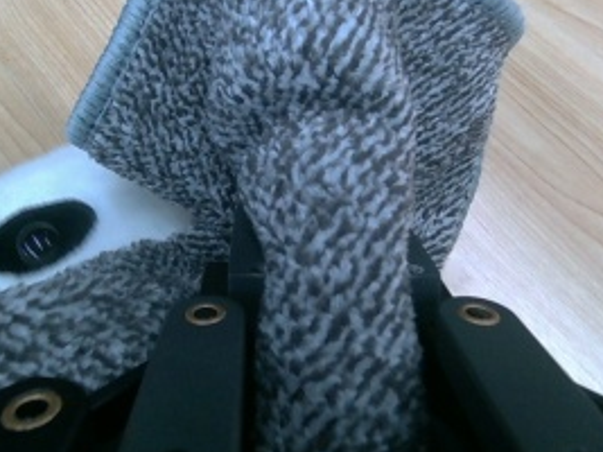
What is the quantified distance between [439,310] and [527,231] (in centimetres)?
13.3

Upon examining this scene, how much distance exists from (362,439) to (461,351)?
1.7 cm

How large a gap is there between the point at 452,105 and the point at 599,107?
0.425 feet

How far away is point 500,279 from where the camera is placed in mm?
189

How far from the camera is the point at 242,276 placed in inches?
3.03

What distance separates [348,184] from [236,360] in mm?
28

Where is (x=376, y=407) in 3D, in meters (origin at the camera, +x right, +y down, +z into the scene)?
(0.010, 0.023, 0.065)

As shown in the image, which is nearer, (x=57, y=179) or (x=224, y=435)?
(x=224, y=435)

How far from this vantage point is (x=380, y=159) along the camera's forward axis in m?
0.07

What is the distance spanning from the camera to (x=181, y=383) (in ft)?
0.19

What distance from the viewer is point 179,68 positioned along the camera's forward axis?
82 millimetres

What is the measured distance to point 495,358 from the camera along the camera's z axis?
0.07 m

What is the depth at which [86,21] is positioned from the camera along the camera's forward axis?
23.6 cm

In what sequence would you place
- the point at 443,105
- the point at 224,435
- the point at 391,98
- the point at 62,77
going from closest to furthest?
the point at 224,435, the point at 391,98, the point at 443,105, the point at 62,77

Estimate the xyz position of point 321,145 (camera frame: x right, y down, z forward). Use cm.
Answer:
(0.3, -1.2, 7.1)

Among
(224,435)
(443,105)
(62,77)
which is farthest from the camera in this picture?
(62,77)

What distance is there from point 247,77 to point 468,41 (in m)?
0.05

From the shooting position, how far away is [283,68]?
70 millimetres

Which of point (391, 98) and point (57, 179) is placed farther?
point (57, 179)

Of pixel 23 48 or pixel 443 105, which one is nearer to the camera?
pixel 443 105

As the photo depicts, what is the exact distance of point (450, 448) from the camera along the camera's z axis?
0.218 feet

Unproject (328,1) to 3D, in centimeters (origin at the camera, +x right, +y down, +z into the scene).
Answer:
(0.4, -3.2, 6.9)
